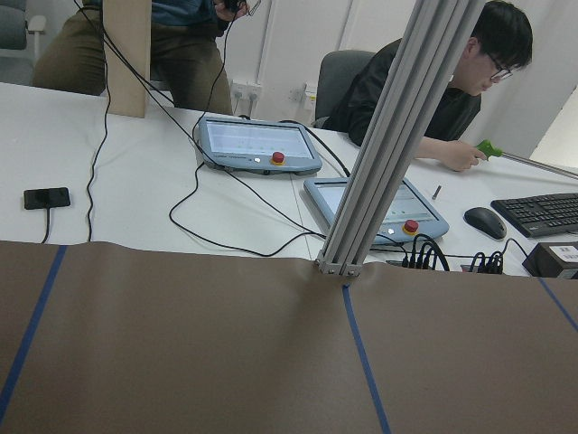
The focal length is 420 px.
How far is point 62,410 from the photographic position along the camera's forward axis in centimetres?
41.2

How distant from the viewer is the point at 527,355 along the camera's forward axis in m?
0.61

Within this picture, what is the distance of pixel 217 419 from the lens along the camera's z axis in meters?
0.44

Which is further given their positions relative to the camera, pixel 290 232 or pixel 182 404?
pixel 290 232

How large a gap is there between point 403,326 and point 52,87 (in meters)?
1.10

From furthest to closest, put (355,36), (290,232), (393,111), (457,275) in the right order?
1. (355,36)
2. (290,232)
3. (457,275)
4. (393,111)

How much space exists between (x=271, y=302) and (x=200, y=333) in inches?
4.29

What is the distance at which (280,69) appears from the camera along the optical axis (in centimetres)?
240.6

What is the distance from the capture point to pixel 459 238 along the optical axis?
0.99 m

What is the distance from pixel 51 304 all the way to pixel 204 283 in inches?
7.31

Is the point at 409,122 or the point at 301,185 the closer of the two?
the point at 409,122

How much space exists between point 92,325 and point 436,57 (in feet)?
1.61

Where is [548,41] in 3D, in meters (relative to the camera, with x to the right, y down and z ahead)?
(1.302, -0.891, 2.089)

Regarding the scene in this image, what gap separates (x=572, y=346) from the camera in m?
0.65

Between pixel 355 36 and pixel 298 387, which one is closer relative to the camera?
pixel 298 387

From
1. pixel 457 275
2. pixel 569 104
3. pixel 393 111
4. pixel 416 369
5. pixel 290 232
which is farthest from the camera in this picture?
pixel 569 104

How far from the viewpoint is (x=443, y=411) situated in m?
0.51

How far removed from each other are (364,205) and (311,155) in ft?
1.78

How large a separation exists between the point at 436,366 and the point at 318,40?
84.19 inches

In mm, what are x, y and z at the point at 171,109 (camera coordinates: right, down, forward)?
(-331, -305, 1175)

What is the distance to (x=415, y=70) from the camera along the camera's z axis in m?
0.46

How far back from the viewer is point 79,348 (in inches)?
18.34

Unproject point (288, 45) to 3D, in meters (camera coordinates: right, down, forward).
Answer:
(-0.003, -0.961, 2.328)
